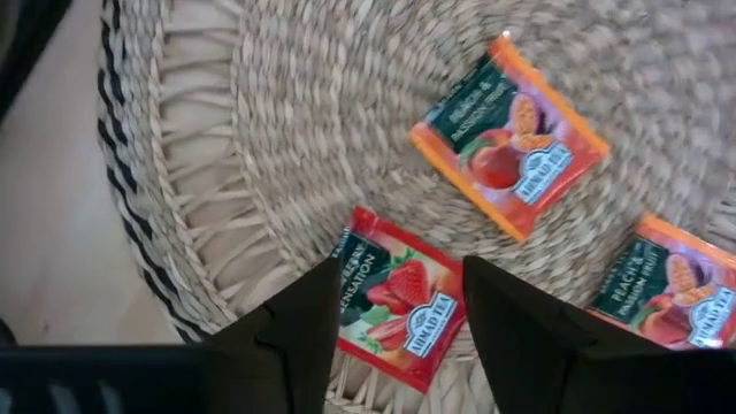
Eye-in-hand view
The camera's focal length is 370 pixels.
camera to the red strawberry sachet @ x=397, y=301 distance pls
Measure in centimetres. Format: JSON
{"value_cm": 17.4}
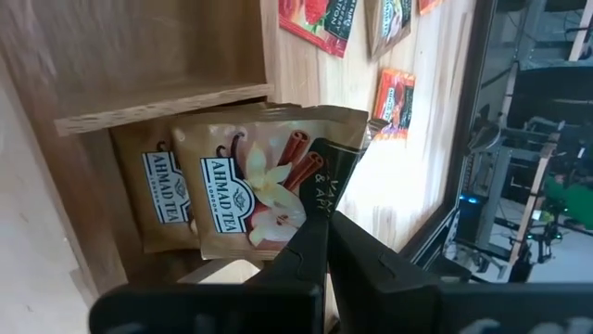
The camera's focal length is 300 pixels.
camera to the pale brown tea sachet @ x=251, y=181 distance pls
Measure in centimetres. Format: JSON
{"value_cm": 10.7}
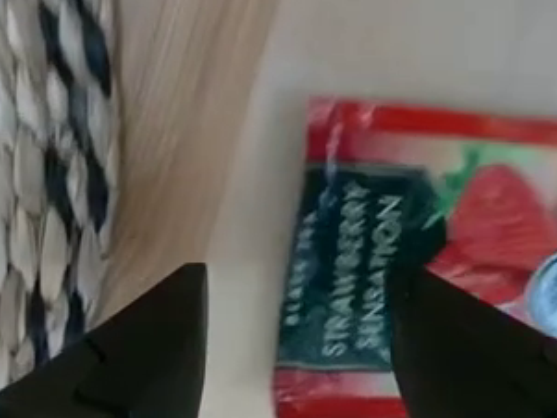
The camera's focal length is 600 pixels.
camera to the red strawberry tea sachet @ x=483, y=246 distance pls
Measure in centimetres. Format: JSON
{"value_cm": 11.8}
